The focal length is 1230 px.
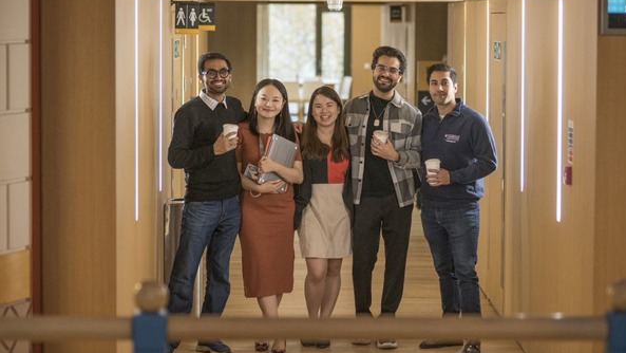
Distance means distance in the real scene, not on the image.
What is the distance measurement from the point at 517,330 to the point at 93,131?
2.92 m

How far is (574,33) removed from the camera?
19.4ft

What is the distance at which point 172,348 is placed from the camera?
22.1ft

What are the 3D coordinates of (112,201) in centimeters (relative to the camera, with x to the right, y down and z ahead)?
(-96, 12, 587)

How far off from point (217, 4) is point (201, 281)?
6.74 m

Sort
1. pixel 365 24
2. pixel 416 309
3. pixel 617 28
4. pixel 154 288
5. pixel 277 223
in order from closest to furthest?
1. pixel 154 288
2. pixel 617 28
3. pixel 277 223
4. pixel 416 309
5. pixel 365 24

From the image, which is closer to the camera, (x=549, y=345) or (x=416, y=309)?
(x=549, y=345)

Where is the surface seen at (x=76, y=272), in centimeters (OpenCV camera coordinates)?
(-113, 46, 590)

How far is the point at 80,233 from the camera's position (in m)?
5.88

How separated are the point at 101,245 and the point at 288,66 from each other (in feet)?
59.0

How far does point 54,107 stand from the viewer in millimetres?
5793

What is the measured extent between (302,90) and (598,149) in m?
15.4

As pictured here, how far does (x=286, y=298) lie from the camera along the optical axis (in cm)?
857

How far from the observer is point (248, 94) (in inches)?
542

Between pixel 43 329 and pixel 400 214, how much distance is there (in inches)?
142

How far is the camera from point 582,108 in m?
5.84

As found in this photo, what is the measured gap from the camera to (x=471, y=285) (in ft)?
22.1

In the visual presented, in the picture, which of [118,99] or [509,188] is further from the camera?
[509,188]

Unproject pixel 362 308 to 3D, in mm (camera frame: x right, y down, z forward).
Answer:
(285, 754, 7041)

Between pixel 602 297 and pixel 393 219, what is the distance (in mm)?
1483

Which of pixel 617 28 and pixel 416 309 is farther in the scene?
pixel 416 309

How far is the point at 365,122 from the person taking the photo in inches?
270

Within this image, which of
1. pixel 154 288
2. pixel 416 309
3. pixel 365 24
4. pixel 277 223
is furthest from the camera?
pixel 365 24
